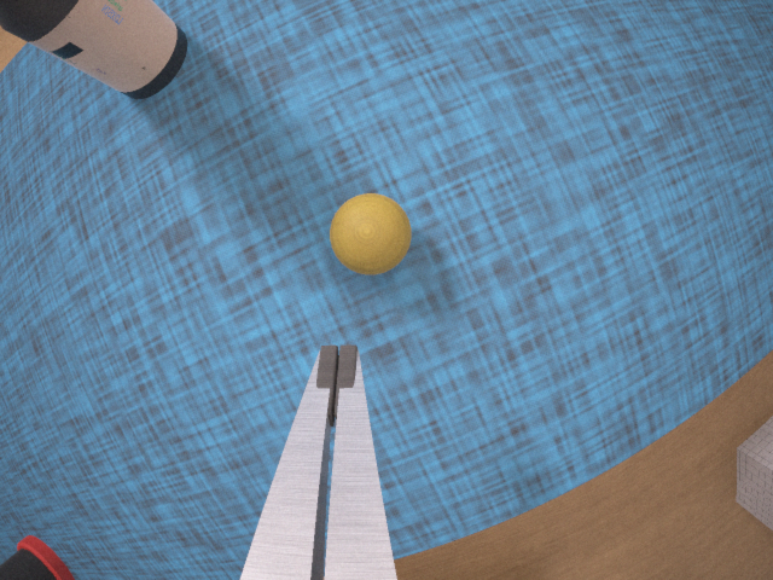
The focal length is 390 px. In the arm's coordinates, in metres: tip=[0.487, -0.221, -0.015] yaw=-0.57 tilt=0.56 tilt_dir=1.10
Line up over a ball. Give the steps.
Ball: at (370, 233)
Where the gripper would land: (364, 317)
Offset right in the image ≈ 0.007 m
Offset up in the image ≈ 0.043 m
Image right, in the arm's axes = (cos(yaw), sin(yaw)) = (cos(-0.57), sin(-0.57)) = (0.842, -0.540)
Image up, in the arm's axes = (-sin(yaw), cos(yaw)) = (0.540, 0.842)
Move = offset right × image right + offset up × image up = 0.007 × (0.842, -0.540) + 0.043 × (0.540, 0.842) = (0.029, 0.032) m
Target = tip + move = (0.487, -0.221) + (0.029, 0.032) = (0.516, -0.189) m
Distance to move = √(0.029² + 0.032²) = 0.043 m
Lined up before the move (within 0.02 m)? 0.043 ≥ 0.02, so no
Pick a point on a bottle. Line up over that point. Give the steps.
Bottle: at (104, 39)
Where the gripper would land: (364, 317)
Offset right in the image ≈ -0.130 m
Offset up in the image ≈ 0.154 m
Image right, in the arm's axes = (cos(yaw), sin(yaw)) = (cos(-0.57), sin(-0.57)) = (0.842, -0.540)
Image up, in the arm's axes = (-sin(yaw), cos(yaw)) = (0.540, 0.842)
Move = offset right × image right + offset up × image up = -0.130 × (0.842, -0.540) + 0.154 × (0.540, 0.842) = (-0.026, 0.200) m
Target = tip + move = (0.487, -0.221) + (-0.026, 0.200) = (0.461, -0.021) m
Distance to move = √((-0.026)² + 0.200²) = 0.202 m
Lined up before the move (within 0.02 m)? 0.202 ≥ 0.02, so no
